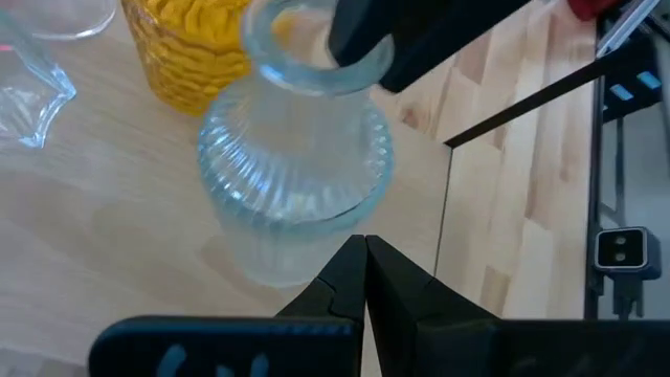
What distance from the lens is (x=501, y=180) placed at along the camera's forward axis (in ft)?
1.143

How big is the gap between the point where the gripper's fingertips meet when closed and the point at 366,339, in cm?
11.2

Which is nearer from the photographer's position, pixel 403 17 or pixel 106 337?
pixel 106 337

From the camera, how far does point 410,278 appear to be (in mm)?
75

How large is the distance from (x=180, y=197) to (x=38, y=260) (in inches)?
2.52

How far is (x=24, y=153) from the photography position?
6.17 inches

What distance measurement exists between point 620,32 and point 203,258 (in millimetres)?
640

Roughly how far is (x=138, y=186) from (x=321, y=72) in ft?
0.492

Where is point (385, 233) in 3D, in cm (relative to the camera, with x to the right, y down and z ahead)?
(3.9, 3.3, 27.4)

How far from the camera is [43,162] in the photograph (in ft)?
0.521

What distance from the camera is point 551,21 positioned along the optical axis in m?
0.477

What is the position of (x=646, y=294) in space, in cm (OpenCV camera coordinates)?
(29.9, 10.0, 32.4)

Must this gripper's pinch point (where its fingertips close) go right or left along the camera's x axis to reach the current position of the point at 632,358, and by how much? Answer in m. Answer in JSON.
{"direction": "right", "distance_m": 0.022}

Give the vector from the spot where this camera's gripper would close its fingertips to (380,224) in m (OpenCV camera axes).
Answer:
(0.025, 0.008, 0.165)

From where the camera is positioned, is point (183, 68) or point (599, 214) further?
point (599, 214)

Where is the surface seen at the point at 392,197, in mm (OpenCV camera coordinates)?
(47, 5, 287)

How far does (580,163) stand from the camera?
41.4cm

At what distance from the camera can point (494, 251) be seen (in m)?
0.318

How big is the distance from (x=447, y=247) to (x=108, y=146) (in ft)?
0.845

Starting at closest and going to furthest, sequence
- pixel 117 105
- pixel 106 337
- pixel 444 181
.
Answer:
pixel 106 337, pixel 117 105, pixel 444 181

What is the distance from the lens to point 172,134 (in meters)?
0.187

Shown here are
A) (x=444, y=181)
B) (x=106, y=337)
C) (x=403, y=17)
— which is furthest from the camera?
(x=444, y=181)

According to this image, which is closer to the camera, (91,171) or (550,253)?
(91,171)

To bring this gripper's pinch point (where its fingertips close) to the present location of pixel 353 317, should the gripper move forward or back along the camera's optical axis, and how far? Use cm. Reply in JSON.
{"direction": "back", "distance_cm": 5.3}

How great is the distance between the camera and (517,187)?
355 mm

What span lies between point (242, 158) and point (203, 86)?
88 mm

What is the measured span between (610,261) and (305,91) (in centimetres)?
41.4
